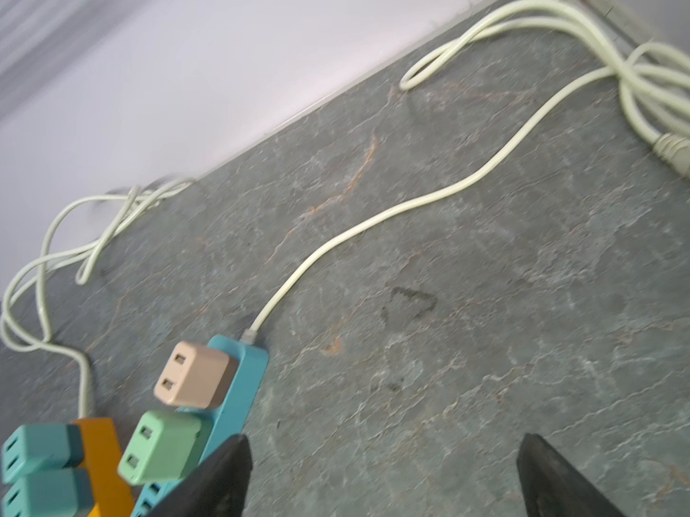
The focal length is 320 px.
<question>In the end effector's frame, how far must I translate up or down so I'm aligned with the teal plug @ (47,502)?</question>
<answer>down 17.5 centimeters</answer>
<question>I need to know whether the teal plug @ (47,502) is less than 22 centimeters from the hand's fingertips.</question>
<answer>no</answer>
